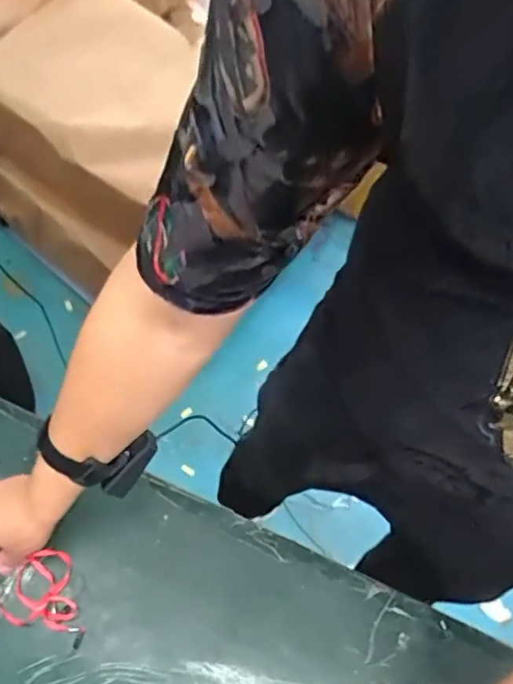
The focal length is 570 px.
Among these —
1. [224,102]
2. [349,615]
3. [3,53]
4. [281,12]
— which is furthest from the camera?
[3,53]

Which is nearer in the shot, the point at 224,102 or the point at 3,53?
the point at 224,102

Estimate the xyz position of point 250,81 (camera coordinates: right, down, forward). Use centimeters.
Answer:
(-0.8, -10.3, 27.9)

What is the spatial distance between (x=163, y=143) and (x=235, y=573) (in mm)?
739

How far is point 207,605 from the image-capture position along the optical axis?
0.579 m

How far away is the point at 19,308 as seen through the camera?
155.3cm

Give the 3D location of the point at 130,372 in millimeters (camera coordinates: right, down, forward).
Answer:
(-93, 26, 405)

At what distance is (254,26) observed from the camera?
0.266 meters

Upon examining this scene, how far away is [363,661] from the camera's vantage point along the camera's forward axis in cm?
57.7

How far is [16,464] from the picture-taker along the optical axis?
631 millimetres

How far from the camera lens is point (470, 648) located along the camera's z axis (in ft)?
1.958

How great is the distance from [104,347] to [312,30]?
0.744 feet

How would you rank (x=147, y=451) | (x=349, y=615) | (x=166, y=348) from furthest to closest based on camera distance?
(x=349, y=615)
(x=147, y=451)
(x=166, y=348)

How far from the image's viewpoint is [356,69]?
0.844 ft

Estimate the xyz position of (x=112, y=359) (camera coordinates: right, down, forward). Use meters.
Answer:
(-0.105, 0.017, 0.402)

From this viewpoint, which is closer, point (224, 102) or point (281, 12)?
point (281, 12)

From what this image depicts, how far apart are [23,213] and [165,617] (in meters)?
1.014

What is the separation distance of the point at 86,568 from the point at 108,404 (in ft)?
0.919

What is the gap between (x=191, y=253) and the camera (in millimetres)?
333

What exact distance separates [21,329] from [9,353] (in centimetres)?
54.8

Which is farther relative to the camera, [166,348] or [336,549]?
[336,549]

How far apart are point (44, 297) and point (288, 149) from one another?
5.030ft

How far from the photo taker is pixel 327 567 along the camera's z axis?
627 millimetres
